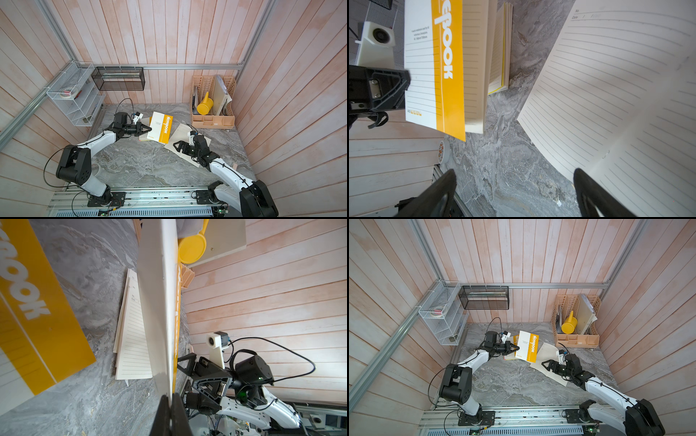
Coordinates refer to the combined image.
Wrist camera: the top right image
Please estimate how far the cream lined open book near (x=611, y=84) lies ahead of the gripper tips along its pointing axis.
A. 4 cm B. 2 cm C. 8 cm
C
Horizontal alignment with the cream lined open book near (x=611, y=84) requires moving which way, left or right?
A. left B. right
B
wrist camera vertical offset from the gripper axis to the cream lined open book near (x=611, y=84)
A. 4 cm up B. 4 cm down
A
